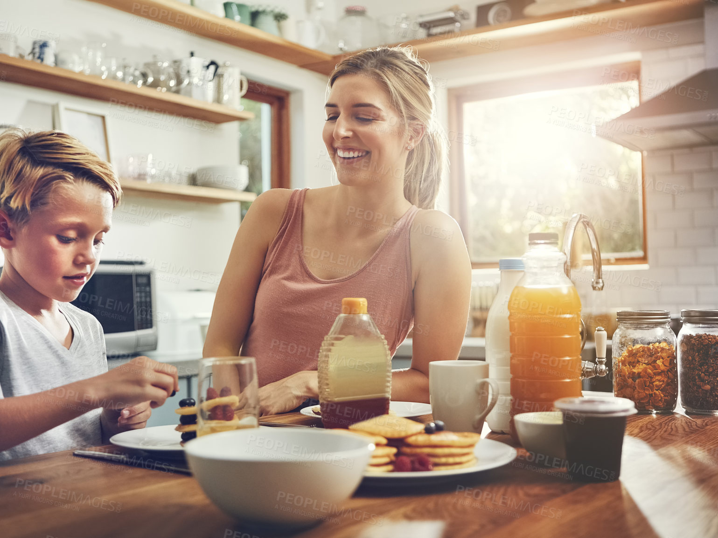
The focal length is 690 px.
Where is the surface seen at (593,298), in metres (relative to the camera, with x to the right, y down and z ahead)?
(1.07, 0.14, 3.17)

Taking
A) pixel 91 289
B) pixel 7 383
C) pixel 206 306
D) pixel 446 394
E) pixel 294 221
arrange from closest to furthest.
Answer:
pixel 446 394 < pixel 7 383 < pixel 294 221 < pixel 91 289 < pixel 206 306

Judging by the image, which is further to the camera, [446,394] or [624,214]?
[624,214]

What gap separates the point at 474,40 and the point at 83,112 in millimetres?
2077

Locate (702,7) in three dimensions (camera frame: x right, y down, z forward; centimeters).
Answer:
(163, -124, 330)

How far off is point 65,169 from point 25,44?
1.90m

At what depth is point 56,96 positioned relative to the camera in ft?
9.65

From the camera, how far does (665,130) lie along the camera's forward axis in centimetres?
313

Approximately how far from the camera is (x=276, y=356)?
153 centimetres

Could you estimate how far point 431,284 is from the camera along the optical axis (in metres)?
1.51

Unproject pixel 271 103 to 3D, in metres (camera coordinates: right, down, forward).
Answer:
(-0.54, -1.02, 4.23)

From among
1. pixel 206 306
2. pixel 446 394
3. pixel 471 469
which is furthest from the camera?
pixel 206 306

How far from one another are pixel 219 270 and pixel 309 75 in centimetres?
137

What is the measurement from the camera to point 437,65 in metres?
4.24

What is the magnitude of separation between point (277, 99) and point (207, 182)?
42.1 inches

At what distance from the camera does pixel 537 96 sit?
13.2 ft

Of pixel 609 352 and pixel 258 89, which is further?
pixel 258 89

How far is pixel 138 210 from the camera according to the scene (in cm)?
328

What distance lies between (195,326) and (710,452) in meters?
2.45

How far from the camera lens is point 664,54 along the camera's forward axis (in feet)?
11.7

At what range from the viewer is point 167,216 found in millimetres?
3440

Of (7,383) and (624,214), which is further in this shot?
(624,214)

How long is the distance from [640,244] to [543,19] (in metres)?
1.29
